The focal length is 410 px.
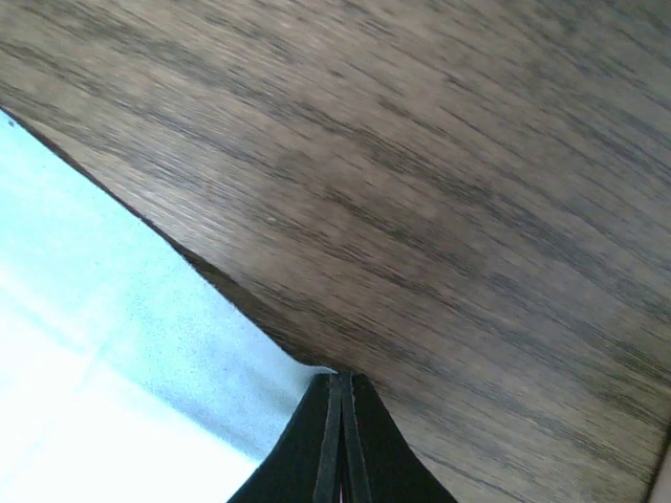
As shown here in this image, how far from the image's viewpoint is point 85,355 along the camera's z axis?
0.309 feet

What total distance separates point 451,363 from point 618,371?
0.135 feet

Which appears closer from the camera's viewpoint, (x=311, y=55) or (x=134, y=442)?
(x=311, y=55)

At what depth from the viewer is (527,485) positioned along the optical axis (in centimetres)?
10.6

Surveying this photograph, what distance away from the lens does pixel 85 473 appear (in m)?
0.103

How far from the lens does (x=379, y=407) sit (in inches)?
2.95

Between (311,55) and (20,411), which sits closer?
(311,55)

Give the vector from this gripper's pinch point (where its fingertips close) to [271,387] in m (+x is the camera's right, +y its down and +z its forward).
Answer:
(-0.017, -0.002, 0.003)

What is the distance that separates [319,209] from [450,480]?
79 millimetres

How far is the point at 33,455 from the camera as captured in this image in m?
0.101

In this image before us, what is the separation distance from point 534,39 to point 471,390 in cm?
7.7

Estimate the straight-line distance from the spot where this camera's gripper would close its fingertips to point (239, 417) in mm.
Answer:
26

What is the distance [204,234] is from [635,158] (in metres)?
0.091

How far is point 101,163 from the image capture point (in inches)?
3.18

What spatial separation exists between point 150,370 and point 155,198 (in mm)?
41

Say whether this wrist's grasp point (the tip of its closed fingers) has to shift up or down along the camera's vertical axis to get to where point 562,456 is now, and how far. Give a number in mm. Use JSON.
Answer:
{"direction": "down", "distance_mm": 18}

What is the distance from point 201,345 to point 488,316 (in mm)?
66

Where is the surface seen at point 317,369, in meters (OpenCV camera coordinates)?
(-0.004, 0.027, 0.095)

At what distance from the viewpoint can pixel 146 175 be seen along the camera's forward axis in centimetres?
8.2

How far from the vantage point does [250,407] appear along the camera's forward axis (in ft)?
0.325

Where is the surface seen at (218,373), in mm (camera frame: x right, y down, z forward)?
(-27, 29, 97)

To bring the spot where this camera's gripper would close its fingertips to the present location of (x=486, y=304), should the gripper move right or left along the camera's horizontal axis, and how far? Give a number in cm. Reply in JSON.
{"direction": "right", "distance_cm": 3.3}

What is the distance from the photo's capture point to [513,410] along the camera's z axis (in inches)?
3.93

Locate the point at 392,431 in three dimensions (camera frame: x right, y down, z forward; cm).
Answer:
(1.0, 2.9, 6.6)
